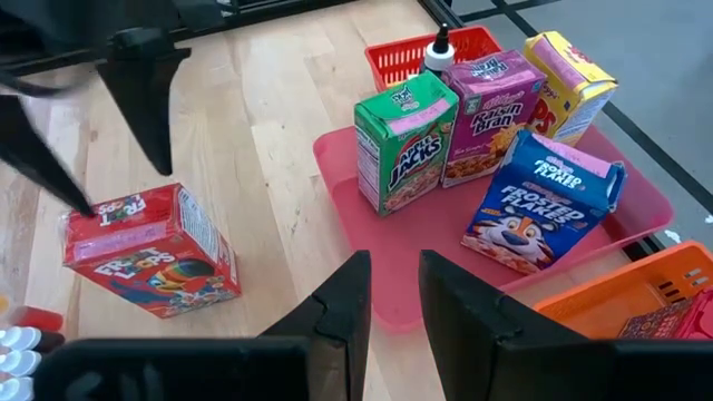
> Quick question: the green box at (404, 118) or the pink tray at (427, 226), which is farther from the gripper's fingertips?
pink tray
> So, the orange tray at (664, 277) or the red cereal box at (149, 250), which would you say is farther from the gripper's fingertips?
orange tray
